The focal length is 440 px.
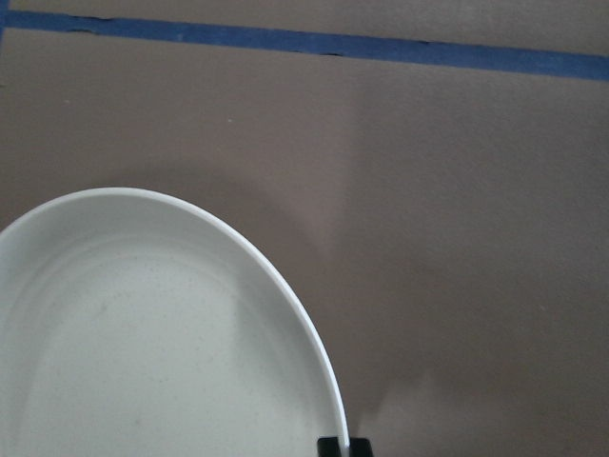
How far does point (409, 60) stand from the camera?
19.3 centimetres

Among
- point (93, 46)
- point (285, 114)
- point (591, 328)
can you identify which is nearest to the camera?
point (591, 328)

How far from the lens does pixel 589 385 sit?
0.171 metres

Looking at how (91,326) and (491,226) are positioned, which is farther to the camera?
(91,326)

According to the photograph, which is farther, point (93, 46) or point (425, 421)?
point (93, 46)

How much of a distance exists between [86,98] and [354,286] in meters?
0.166

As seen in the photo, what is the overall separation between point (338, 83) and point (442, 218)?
0.077 meters

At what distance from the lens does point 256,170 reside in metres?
0.205

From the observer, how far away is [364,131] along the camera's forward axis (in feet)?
0.643

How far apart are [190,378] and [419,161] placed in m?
0.139

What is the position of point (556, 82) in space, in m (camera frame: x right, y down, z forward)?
(0.103, -0.059, 0.180)

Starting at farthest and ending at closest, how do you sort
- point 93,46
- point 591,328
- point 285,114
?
point 93,46 > point 285,114 > point 591,328

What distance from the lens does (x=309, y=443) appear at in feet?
0.575

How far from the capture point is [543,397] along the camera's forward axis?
0.571 feet

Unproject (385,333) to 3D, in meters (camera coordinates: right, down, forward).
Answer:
(0.034, 0.046, 0.189)

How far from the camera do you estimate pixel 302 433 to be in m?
0.177

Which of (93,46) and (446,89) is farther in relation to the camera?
(93,46)

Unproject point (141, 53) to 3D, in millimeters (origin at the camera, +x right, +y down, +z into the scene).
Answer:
(-83, -87, 221)

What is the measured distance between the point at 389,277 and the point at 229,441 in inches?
3.87

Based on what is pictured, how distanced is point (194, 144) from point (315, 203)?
0.066 m

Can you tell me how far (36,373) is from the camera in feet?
0.703

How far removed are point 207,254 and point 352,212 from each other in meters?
0.066

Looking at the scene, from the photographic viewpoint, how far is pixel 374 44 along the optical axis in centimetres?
19.7
